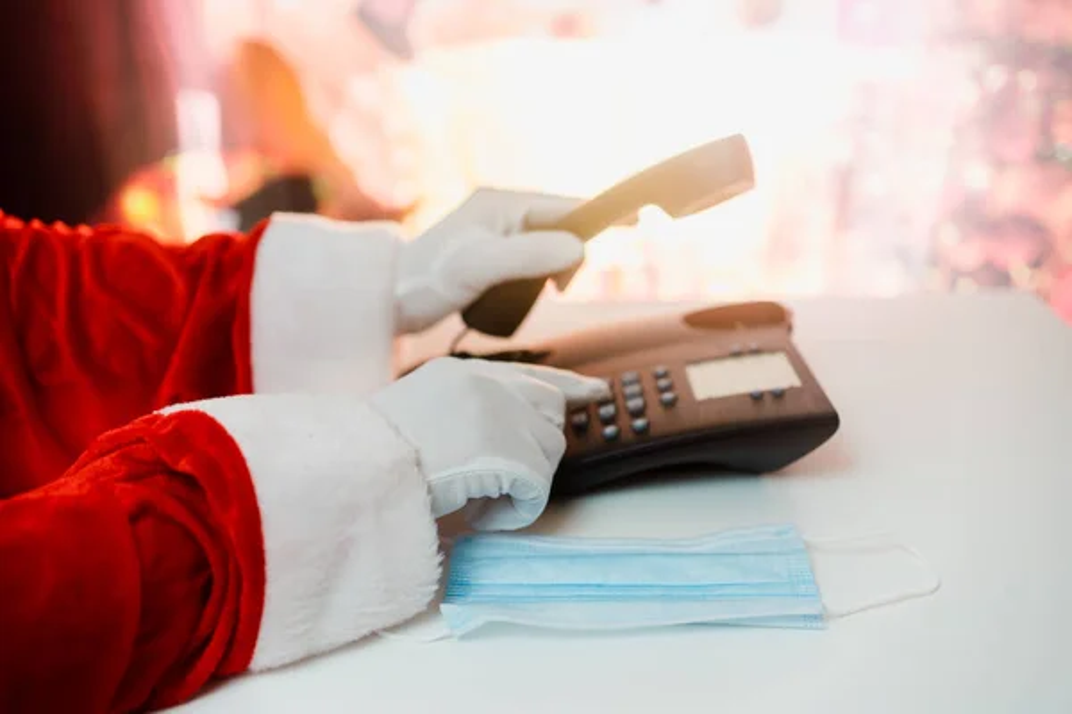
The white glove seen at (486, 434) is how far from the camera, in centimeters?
Maybe 73.0 cm.
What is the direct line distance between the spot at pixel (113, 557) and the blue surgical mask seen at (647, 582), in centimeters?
My estimate is 24.0 cm.
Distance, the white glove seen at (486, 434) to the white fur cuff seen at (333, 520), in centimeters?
About 8.8 cm.
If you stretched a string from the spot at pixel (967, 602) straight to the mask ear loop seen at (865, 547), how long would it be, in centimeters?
~6.0 cm
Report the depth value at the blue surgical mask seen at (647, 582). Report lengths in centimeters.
Looks like 72.2 cm.
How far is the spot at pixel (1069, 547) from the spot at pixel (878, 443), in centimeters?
That's roughly 13.6 cm.
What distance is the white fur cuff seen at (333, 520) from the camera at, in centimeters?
It's 68.4 cm away.
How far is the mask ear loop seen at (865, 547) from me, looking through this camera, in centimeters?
It's roughly 75.5 cm from the lens.
